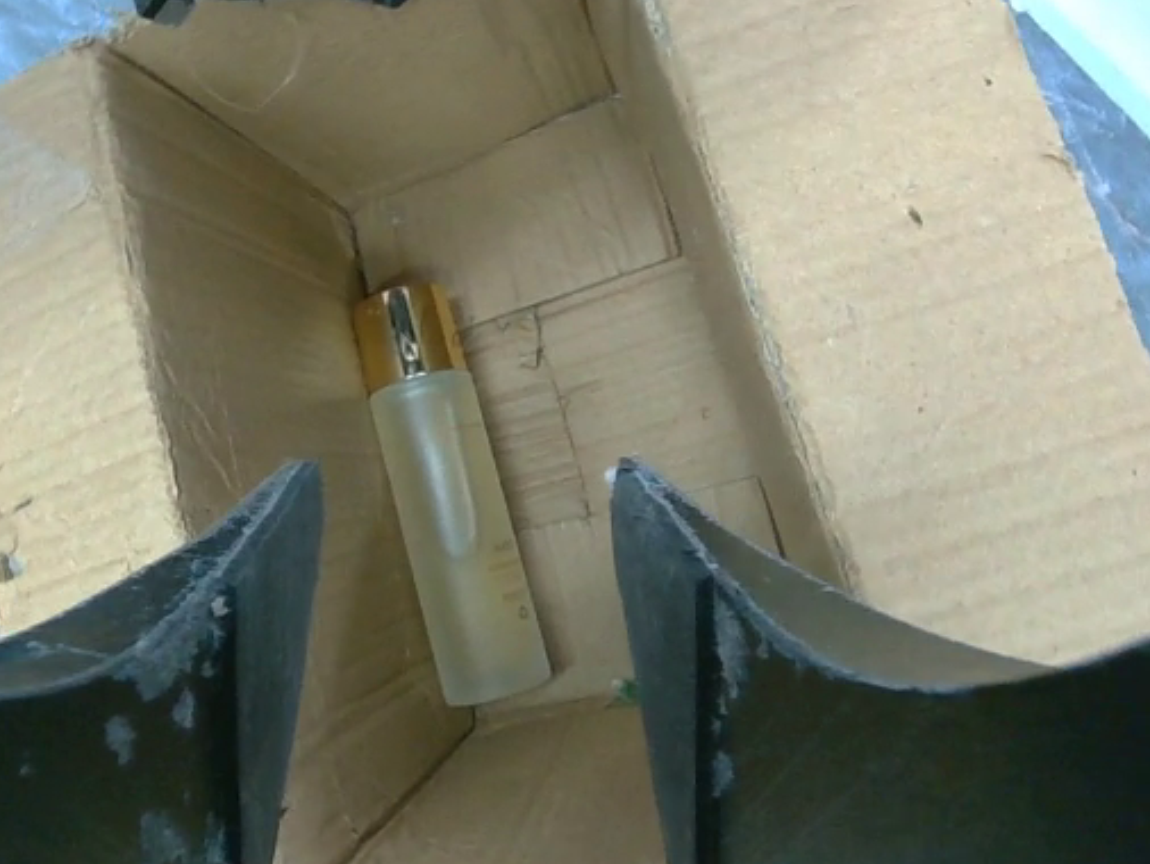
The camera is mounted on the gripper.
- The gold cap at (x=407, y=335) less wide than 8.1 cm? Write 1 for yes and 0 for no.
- 1
